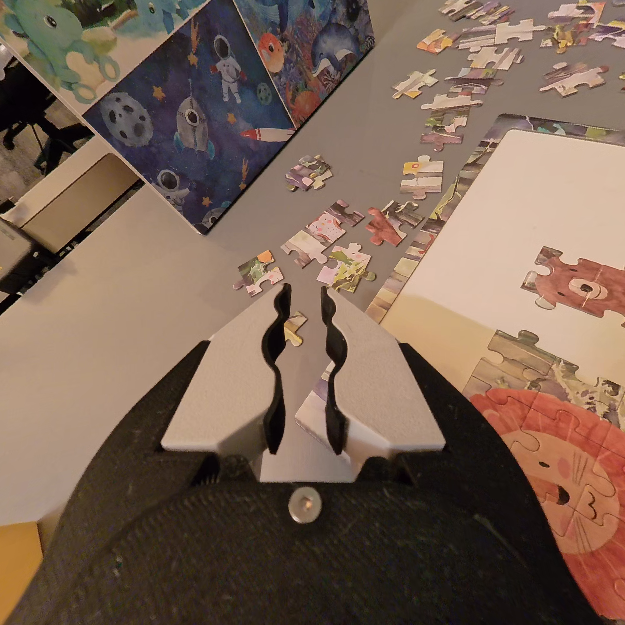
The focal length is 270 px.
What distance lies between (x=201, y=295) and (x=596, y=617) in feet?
0.810

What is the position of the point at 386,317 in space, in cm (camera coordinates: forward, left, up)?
(19.1, -5.2, -0.4)

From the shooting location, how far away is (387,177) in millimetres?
241

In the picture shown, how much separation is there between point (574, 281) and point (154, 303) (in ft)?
1.025

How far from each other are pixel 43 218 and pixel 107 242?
0.134 metres

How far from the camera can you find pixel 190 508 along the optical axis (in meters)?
0.049

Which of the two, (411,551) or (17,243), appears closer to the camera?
(411,551)

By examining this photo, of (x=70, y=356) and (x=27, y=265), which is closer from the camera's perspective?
(x=70, y=356)

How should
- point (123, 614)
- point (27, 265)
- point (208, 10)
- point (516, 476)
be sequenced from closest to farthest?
1. point (123, 614)
2. point (516, 476)
3. point (208, 10)
4. point (27, 265)

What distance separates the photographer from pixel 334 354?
11.0 cm

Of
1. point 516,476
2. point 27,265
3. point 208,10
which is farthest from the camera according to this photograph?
point 27,265

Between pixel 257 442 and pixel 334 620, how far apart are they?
0.120ft

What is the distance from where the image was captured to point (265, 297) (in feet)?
0.401

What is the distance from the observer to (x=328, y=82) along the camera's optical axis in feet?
0.979

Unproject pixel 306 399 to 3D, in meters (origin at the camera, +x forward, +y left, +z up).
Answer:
(0.181, 0.004, -0.058)

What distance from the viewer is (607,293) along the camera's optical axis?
164mm

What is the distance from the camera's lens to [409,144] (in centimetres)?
25.0

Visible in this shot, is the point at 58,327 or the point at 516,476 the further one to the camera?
the point at 58,327

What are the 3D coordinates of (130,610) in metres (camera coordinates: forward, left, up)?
(0.038, 0.026, -0.042)

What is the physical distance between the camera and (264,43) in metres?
0.244

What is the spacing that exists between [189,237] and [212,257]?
0.042 meters

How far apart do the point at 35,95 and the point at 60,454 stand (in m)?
2.050

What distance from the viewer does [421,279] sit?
19.6 cm
